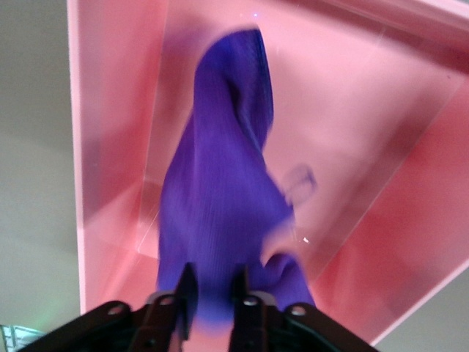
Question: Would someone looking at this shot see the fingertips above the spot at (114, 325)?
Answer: Yes.

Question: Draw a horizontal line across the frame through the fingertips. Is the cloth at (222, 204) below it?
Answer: No.

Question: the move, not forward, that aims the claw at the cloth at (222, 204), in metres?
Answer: Right: 0.00 meters, then up: 0.05 meters.

